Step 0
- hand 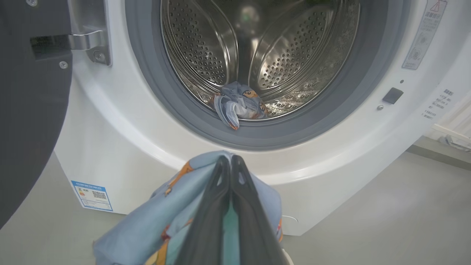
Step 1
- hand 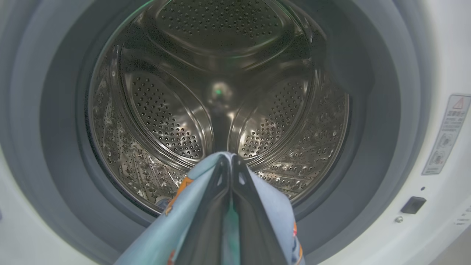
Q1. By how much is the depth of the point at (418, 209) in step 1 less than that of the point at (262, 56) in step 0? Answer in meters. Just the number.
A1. 0.388

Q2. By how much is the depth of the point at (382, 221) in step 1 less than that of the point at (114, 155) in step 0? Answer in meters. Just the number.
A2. 0.118

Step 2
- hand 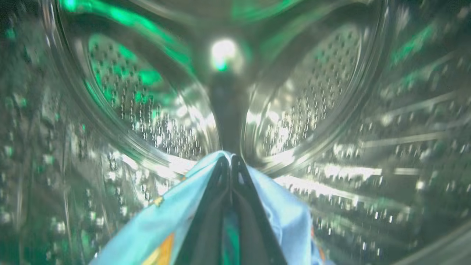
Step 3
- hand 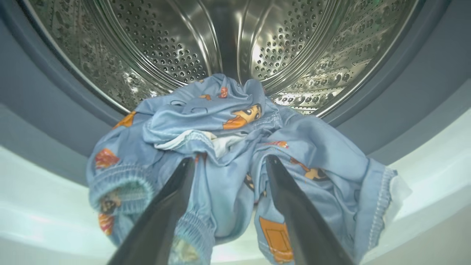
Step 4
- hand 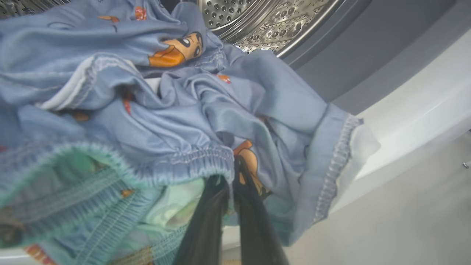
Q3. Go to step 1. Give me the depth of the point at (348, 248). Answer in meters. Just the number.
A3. 0.190

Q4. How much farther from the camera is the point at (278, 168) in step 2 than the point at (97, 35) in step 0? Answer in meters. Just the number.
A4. 0.152

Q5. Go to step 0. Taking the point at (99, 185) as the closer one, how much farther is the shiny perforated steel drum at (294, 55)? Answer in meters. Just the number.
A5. 0.213

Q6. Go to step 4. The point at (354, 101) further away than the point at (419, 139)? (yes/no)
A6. no

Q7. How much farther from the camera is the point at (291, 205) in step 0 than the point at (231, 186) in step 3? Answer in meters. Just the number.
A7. 0.278

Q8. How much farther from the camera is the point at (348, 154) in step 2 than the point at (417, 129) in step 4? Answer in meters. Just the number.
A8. 0.131

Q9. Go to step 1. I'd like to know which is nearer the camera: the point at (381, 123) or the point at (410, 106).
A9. point at (410, 106)

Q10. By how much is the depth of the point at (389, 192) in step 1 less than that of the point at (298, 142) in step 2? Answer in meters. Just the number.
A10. 0.188

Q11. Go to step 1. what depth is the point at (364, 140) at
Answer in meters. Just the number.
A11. 0.182

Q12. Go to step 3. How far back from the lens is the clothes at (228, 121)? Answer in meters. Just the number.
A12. 0.154

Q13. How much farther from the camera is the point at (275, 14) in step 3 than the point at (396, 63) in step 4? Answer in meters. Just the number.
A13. 0.292

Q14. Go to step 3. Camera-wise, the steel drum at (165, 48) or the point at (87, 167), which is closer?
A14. point at (87, 167)

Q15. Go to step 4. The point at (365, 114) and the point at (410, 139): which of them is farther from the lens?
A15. point at (410, 139)

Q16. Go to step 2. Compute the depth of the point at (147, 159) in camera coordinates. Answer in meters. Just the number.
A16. 0.346

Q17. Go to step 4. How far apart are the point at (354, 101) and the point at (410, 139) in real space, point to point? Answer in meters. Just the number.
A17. 0.089

